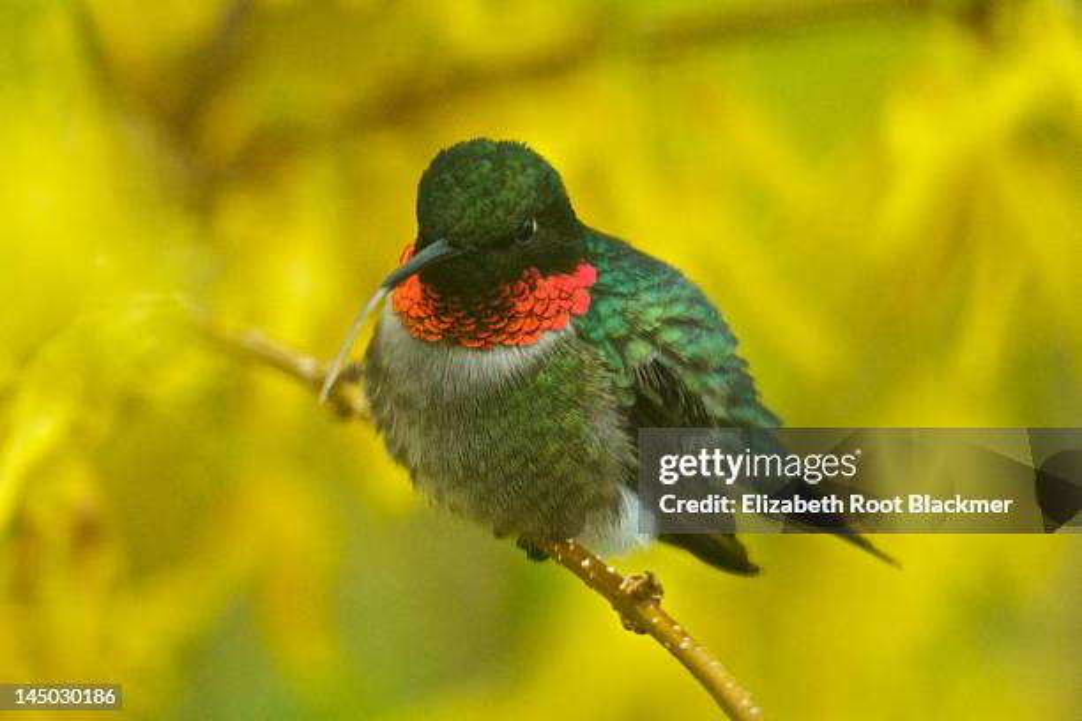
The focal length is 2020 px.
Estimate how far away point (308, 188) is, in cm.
22.5
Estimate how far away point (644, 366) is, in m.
0.21
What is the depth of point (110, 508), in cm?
23.1
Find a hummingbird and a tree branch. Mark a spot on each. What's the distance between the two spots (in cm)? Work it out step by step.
Hummingbird: at (540, 361), depth ≈ 20.7 cm
Tree branch: at (561, 552), depth ≈ 21.4 cm
Offset across the image ≈ 2.0 cm
Depth offset = 21.4 - 20.7 = 0.7 cm
Straight-line distance = √(offset across the image² + depth offset²) = √(2.0² + 0.7²) = 2.1 cm
